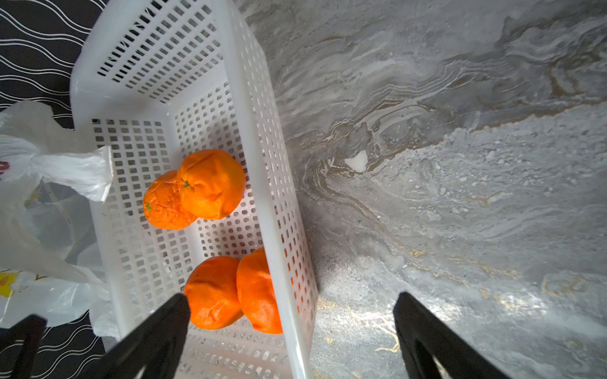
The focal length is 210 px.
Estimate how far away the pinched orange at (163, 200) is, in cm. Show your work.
True span ≈ 5.8 cm
Endpoints: (155, 180), (176, 229)
Apparent span = sqrt((176 - 155)^2 + (229 - 180)^2) = 53 px
Depth = focal length * true span / apparent span = 210 * 5.8 / 53 = 23.0 cm
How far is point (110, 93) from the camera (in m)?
0.267
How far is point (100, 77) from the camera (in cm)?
24.8
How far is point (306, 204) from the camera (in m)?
0.232
